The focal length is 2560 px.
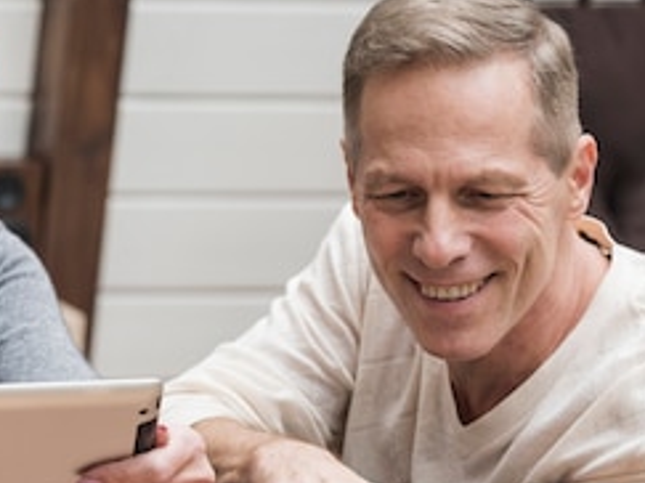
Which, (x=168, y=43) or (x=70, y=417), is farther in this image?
(x=168, y=43)

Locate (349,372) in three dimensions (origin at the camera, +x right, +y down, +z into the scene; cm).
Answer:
(3, 13, 246)

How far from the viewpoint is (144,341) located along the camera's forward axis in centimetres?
449

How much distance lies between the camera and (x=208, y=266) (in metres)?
4.50

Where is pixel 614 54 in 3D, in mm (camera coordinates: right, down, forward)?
(444, -285, 3958)

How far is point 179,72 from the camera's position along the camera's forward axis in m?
4.35

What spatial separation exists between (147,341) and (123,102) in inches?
17.5

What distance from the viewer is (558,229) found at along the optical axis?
7.17 feet

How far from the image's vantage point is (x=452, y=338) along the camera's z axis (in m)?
2.18

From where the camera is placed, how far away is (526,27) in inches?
85.1

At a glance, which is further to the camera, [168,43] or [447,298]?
[168,43]

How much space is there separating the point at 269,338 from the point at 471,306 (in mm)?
359

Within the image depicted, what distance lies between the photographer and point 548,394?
221 centimetres

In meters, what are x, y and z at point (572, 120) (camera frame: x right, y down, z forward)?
(0.21, -0.10, 2.19)

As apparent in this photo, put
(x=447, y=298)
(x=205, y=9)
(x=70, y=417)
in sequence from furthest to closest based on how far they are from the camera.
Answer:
(x=205, y=9)
(x=447, y=298)
(x=70, y=417)

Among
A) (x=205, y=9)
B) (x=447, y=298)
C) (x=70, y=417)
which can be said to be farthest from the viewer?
(x=205, y=9)

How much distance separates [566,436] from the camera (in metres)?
2.15

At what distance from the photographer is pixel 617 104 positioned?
3946mm

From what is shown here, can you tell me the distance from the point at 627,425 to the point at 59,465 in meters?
0.51

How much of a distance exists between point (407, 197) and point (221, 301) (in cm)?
238

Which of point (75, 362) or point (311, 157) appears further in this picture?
point (311, 157)

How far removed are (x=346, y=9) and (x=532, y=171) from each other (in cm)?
231

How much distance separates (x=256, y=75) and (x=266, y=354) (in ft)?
6.48
